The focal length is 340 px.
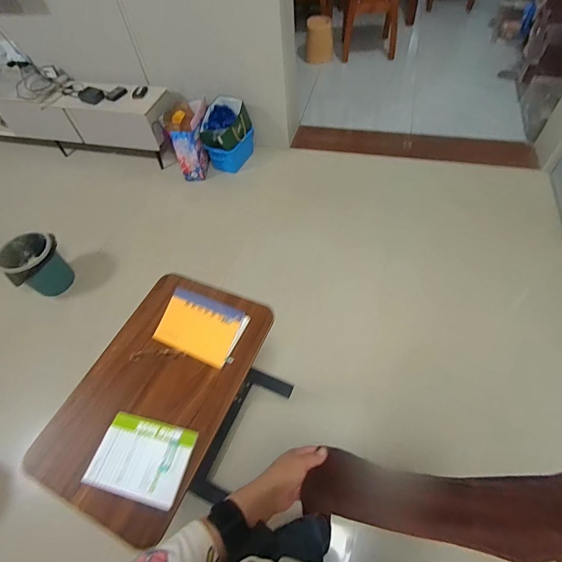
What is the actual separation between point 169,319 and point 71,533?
40.51 inches

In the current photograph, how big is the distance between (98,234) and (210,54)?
126.8 cm

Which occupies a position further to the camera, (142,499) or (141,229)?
(141,229)

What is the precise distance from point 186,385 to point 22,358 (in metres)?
1.508

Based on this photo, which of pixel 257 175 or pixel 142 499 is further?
pixel 257 175

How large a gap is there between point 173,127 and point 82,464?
1737 mm

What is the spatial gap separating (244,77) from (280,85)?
23.8 centimetres

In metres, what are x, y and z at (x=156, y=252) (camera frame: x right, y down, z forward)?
(-0.799, -0.186, 2.219)

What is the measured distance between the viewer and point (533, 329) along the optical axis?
2.025m

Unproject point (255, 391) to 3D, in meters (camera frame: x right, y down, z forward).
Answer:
(-0.103, 0.448, 1.394)

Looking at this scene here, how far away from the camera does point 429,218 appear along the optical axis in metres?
2.329

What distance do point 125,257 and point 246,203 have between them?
837mm

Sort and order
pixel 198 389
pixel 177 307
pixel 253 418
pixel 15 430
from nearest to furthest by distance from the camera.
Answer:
pixel 198 389 < pixel 177 307 < pixel 253 418 < pixel 15 430

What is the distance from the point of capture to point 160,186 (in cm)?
219.1

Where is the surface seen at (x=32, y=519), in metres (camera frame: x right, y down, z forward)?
(-0.900, 0.864, 1.248)

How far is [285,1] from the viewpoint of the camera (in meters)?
1.686

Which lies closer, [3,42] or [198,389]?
[198,389]

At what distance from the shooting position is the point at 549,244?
1.895m

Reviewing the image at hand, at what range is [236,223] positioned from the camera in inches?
86.67

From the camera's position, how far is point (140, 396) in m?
0.790

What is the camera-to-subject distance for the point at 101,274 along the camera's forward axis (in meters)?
1.869

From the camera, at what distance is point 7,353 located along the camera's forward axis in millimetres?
1738

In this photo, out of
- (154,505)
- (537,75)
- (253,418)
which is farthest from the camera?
(537,75)
